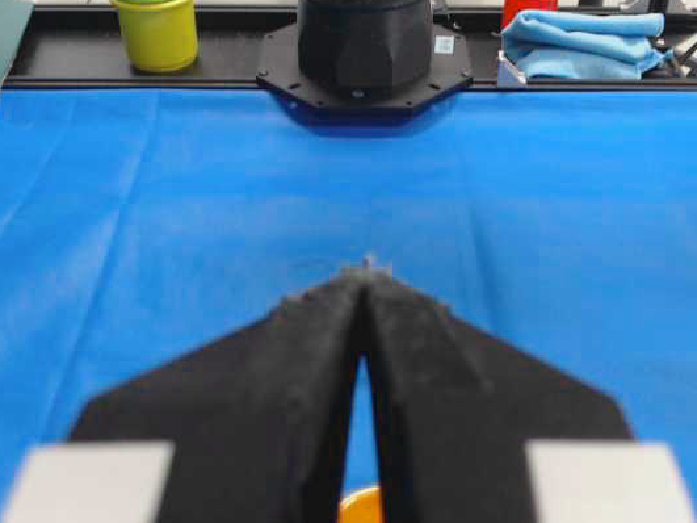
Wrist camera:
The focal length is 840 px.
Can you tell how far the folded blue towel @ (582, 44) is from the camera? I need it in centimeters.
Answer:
85.2 centimeters
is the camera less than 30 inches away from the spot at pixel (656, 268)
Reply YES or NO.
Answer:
YES
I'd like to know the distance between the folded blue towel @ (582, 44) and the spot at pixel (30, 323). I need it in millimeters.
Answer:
601 millimeters
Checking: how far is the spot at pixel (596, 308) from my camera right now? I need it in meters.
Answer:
0.567 meters
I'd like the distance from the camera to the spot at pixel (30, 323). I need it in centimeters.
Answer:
55.6 centimeters
